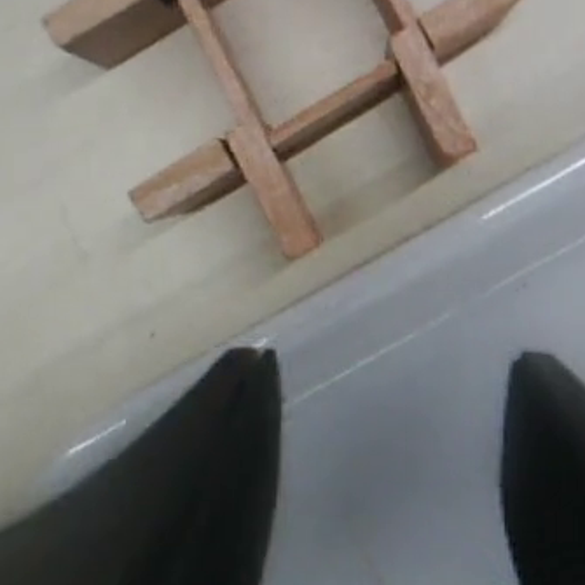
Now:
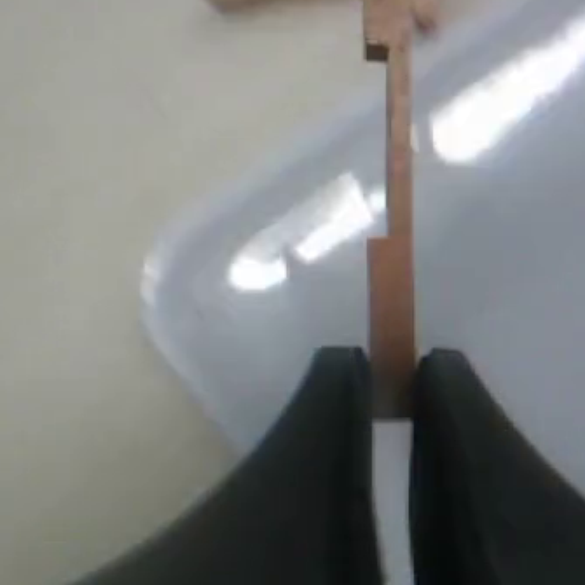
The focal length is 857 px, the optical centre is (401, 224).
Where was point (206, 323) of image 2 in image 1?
hidden
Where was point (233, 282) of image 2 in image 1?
hidden
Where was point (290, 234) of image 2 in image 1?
hidden
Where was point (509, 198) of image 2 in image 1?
hidden
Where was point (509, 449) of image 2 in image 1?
on the gripper
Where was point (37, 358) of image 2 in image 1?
out of view
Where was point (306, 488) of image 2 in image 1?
on the gripper
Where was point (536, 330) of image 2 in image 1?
out of view
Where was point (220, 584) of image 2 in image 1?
on the gripper
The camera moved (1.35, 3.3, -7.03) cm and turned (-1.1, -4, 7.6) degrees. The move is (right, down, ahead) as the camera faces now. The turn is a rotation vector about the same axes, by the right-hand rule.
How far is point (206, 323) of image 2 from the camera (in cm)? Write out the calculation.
Match in image 1: hidden, so can't triangulate
Estimated depth: about 24.1 cm
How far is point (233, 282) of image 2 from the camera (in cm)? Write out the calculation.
Match in image 1: hidden, so can't triangulate
Estimated depth: about 24.0 cm
